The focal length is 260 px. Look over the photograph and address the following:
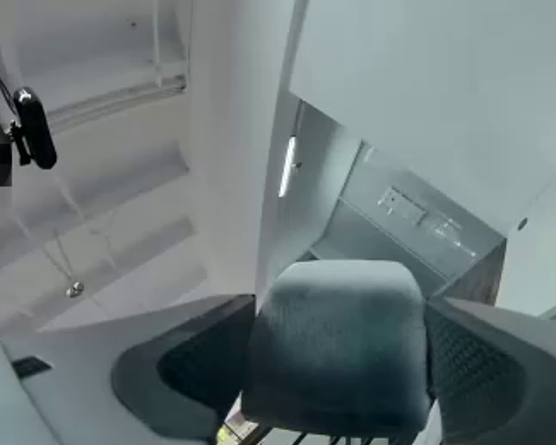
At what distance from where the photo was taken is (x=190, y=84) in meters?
2.494

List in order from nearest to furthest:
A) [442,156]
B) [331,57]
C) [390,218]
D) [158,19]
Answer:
1. [442,156]
2. [331,57]
3. [158,19]
4. [390,218]

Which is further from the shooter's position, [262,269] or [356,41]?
[262,269]

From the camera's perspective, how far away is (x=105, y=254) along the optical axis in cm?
417.4

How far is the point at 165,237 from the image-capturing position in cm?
513.5

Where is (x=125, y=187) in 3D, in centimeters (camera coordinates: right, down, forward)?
(-211.8, -41.6, 346.0)

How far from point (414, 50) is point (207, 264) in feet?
20.349

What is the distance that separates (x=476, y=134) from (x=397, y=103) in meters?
0.407

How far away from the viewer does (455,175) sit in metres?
1.017

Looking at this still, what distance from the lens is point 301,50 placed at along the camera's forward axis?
132.5 cm

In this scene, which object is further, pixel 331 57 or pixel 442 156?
pixel 331 57

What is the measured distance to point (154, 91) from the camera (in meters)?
2.410

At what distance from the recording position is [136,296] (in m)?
5.555

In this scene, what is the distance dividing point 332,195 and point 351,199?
1.466 ft

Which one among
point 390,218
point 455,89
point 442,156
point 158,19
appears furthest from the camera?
point 390,218

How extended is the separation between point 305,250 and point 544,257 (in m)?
6.114

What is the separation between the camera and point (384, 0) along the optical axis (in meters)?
0.819

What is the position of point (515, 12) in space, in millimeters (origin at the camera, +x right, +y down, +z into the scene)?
(818, -730, 472)

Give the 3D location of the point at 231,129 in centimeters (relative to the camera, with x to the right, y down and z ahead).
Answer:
(-44.4, -83.3, 228.7)

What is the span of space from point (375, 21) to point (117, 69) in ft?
7.220

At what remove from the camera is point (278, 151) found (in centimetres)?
211.8

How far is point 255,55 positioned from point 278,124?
520mm

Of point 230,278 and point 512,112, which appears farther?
point 230,278
